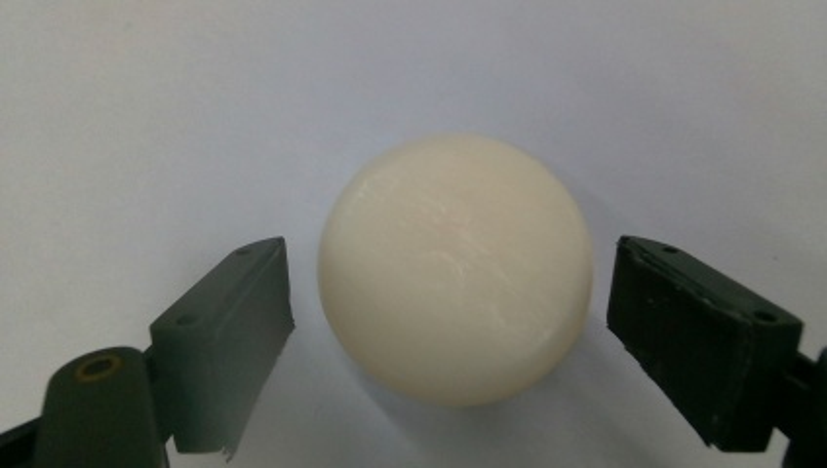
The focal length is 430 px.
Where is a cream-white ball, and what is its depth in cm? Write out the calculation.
Pixel: (455, 250)
Edges: (318, 270), (591, 270)
Apparent size = 591 − 318 = 273 px
True size ≈ 6.5 cm
Depth = focal length × true size ÷ apparent size = 430 × 6.5 ÷ 273 = 10.2 cm
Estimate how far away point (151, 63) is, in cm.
17.2
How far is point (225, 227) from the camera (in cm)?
14.5
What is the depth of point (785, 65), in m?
0.146
